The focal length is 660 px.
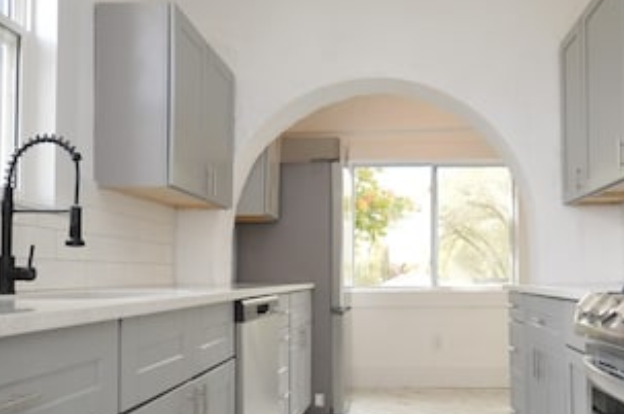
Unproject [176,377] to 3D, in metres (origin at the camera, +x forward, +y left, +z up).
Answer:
(1.90, 0.38, -0.49)

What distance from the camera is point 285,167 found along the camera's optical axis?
4.92 m

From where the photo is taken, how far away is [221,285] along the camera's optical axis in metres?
3.75

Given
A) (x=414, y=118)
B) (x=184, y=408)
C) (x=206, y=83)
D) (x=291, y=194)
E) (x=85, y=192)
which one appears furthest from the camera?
(x=414, y=118)

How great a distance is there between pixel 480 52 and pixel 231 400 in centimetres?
243

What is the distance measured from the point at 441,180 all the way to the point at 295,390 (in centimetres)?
285

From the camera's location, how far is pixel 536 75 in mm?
3713

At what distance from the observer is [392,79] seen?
12.6 feet

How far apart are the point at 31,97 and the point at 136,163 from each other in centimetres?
50

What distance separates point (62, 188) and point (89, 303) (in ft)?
4.27

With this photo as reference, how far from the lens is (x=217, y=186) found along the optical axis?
11.8ft

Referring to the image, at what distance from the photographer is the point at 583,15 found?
10.4 ft

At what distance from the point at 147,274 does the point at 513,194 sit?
144 inches

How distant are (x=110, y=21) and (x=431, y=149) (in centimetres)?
350

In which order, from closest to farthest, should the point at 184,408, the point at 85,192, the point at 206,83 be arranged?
the point at 184,408 < the point at 85,192 < the point at 206,83

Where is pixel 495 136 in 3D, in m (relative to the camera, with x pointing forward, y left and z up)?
(3.79, -1.08, 0.41)

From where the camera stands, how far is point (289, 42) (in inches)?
155

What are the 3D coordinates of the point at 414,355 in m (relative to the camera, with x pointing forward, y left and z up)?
(5.76, -0.93, -1.33)

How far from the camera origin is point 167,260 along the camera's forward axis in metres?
3.77

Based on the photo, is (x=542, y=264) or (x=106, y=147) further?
(x=542, y=264)

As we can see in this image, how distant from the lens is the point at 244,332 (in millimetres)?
2608

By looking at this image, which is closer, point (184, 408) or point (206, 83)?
point (184, 408)

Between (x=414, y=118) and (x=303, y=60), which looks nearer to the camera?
(x=303, y=60)
